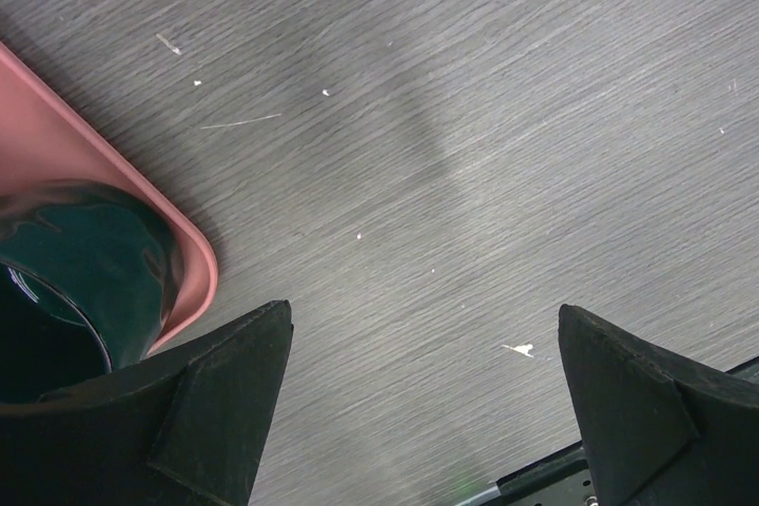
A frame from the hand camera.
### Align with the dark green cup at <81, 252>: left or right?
It's left for the dark green cup at <81, 252>.

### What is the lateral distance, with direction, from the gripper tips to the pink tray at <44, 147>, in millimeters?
Probably 171 mm left.

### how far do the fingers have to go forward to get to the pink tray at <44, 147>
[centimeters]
8.5 cm in the pointing direction.

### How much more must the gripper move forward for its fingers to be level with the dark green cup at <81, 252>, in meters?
Close to 0.021 m.

